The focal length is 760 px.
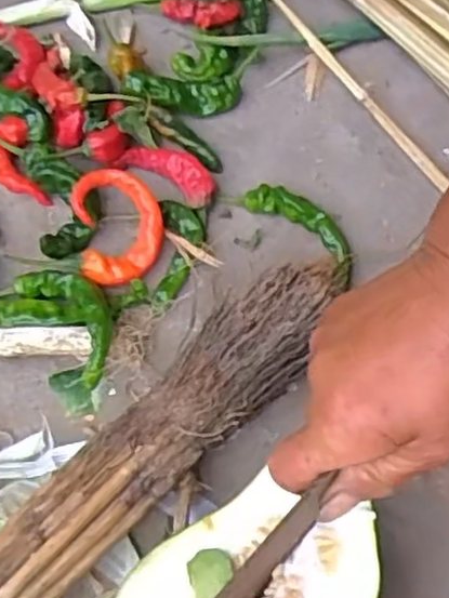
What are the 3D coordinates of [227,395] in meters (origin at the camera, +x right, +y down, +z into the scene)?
(0.002, 0.051, 0.396)

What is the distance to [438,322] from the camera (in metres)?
0.283

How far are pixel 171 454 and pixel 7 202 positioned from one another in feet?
0.722

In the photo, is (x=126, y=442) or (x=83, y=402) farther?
(x=83, y=402)

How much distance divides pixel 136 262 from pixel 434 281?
0.733 feet

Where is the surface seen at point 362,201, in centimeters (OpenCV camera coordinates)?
(9.1, -6.3, 49.5)

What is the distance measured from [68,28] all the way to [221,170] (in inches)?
6.75

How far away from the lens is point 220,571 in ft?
1.107

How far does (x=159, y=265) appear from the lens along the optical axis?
0.469 metres

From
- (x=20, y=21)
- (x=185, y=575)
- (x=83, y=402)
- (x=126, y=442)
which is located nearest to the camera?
(x=185, y=575)

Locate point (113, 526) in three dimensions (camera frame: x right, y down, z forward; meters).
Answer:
(-0.054, 0.111, 0.371)

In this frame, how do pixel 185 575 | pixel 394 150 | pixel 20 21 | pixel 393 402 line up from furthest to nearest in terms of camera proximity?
1. pixel 20 21
2. pixel 394 150
3. pixel 185 575
4. pixel 393 402

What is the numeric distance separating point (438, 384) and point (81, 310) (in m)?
0.231

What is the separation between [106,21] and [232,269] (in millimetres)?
226

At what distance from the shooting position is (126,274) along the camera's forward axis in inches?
18.32

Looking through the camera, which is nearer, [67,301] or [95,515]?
[95,515]

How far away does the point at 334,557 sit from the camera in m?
0.327

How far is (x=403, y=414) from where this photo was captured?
0.921 ft

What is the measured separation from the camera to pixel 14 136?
1.685 feet

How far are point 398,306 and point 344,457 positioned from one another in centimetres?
6.4

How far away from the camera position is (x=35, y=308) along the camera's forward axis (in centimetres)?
44.8

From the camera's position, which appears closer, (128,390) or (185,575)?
(185,575)

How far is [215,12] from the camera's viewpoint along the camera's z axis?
55.2cm
